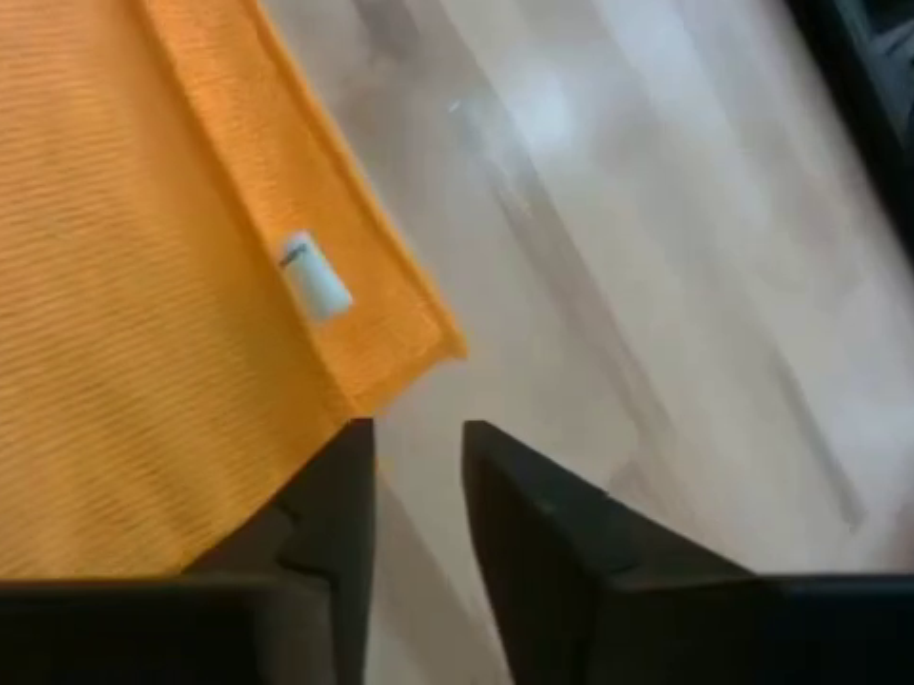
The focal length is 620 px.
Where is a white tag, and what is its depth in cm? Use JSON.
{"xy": [317, 280], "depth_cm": 13.5}
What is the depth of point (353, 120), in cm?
16.4
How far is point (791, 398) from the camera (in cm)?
24.1
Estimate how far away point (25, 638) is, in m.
0.035
